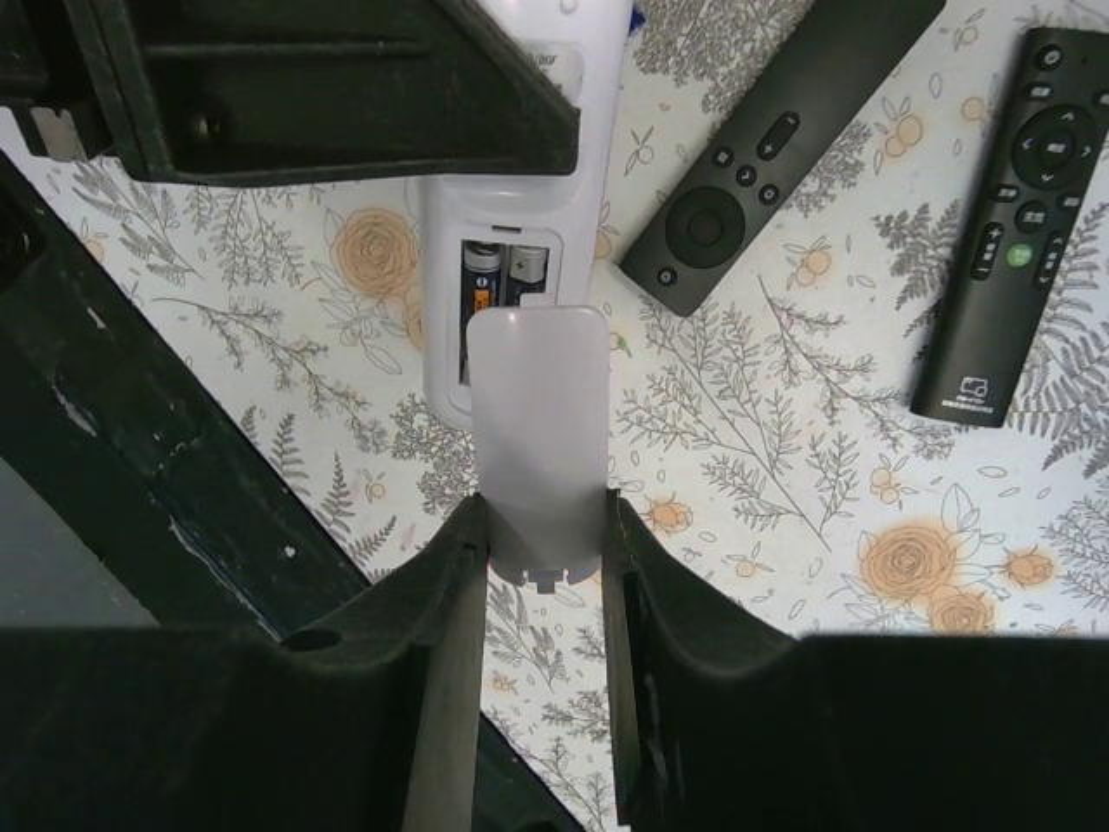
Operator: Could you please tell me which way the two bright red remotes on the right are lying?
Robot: Those remotes are black, not red; both lie diagonally.
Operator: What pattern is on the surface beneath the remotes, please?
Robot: Orange flowers and grey leafy sprigs
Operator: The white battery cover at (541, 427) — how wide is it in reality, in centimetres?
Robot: 2.7 cm
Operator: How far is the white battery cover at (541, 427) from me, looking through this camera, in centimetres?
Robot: 13.8 cm
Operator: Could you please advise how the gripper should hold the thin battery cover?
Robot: Hold it gently by its two long sides so that it doesn't bend and its small end tabs aren't damaged.
